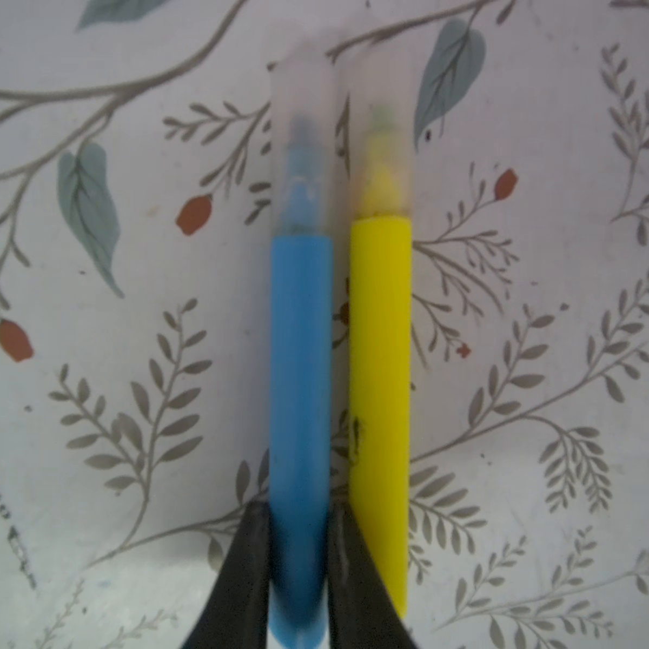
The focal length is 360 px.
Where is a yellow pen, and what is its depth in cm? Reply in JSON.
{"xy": [381, 88], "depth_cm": 9.3}
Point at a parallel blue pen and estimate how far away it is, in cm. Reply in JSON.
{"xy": [301, 77], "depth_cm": 9.0}
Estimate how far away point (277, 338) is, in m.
0.085
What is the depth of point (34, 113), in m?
0.082
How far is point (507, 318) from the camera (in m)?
0.105
